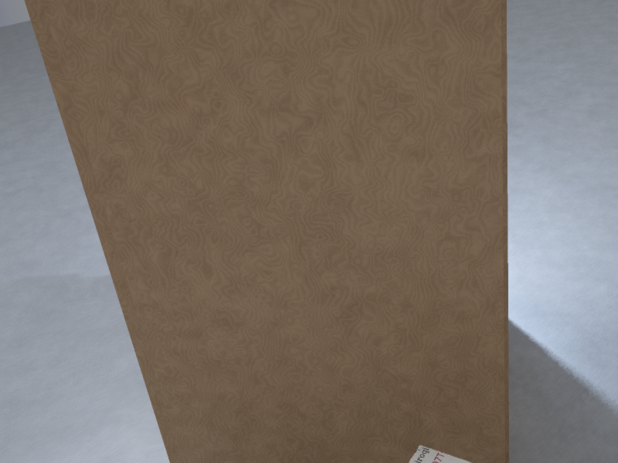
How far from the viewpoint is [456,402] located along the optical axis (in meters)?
0.55

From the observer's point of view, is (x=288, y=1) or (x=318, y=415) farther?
(x=318, y=415)

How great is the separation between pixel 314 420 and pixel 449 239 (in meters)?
0.21

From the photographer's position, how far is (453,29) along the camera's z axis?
41.7cm

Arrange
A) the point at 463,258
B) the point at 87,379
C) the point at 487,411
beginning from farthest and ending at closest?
the point at 87,379
the point at 487,411
the point at 463,258

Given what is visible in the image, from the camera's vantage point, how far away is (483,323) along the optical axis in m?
0.51

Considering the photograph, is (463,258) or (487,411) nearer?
(463,258)

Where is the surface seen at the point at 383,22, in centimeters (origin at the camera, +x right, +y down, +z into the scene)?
(4.7, -13.0, 42.2)

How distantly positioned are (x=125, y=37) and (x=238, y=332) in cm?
24.4

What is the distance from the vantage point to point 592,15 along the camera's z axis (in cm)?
241.1

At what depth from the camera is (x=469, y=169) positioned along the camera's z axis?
458 millimetres

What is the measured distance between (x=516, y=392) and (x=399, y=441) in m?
0.24

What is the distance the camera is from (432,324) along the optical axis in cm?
52.1

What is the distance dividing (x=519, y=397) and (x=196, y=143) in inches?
19.34

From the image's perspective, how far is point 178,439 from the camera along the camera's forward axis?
2.045 ft

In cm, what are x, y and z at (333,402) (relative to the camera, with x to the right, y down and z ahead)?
(2.1, 14.5, 57.4)

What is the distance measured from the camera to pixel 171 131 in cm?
47.9

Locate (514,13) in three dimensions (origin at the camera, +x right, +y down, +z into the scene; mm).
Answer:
(796, -847, 2622)

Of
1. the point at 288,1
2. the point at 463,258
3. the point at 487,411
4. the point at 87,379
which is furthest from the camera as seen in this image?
the point at 87,379

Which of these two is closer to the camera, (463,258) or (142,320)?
(463,258)

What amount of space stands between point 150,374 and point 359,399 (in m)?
0.18

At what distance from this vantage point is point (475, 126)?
444 mm

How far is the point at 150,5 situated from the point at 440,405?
0.38m
